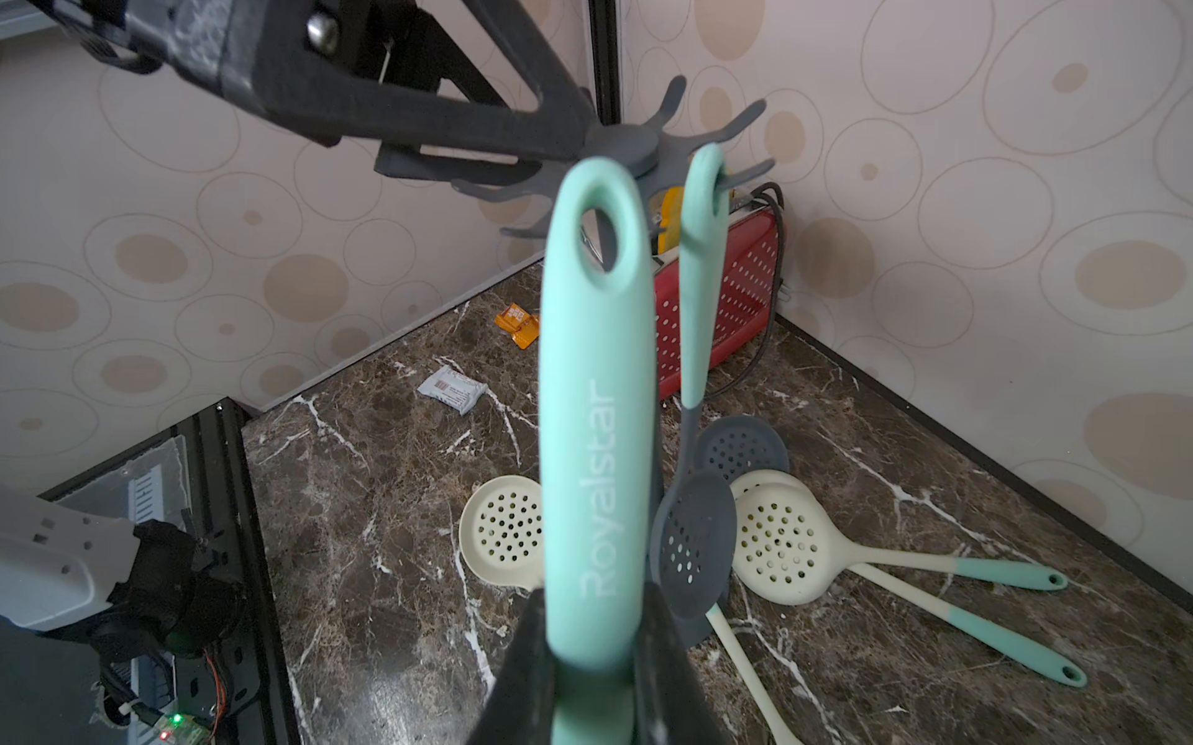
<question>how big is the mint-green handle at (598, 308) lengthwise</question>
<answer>0.09 m</answer>
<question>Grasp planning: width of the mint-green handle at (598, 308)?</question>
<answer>0.02 m</answer>
